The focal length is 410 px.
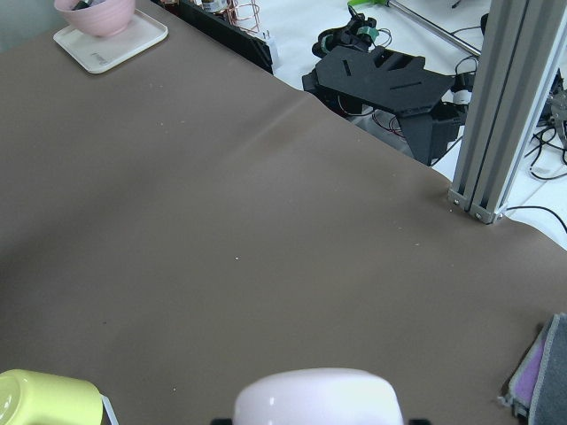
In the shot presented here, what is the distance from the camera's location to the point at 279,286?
0.527 metres

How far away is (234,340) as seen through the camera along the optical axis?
1.615ft

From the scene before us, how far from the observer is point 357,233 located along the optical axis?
1.825ft

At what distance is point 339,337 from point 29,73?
101.0 cm

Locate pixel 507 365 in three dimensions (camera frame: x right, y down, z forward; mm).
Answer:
(231, 160, 424)

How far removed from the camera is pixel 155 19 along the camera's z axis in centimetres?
107.9

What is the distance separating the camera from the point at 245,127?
0.737m

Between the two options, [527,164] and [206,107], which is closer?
[527,164]

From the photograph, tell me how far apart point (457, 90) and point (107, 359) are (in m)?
0.686

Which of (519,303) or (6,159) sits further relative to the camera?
(6,159)

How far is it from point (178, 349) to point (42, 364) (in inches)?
7.12

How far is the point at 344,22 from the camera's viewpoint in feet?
3.637

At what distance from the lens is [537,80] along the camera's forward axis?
14.29 inches

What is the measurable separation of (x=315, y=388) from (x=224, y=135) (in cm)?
64.8

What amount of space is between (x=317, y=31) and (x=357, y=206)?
0.706m

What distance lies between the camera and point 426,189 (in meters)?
0.580

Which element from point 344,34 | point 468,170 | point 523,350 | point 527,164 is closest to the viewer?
point 523,350

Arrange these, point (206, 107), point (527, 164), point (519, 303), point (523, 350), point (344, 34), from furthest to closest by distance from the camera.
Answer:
point (344, 34), point (206, 107), point (527, 164), point (519, 303), point (523, 350)

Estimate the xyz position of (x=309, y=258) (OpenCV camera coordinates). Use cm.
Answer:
(3.3, 6.4, 54.4)

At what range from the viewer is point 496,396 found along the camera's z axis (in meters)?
0.408

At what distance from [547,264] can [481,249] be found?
0.239 ft

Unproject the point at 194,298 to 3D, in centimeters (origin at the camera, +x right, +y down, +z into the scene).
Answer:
(-11.8, 11.5, 53.8)

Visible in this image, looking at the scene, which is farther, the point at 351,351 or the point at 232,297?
the point at 232,297
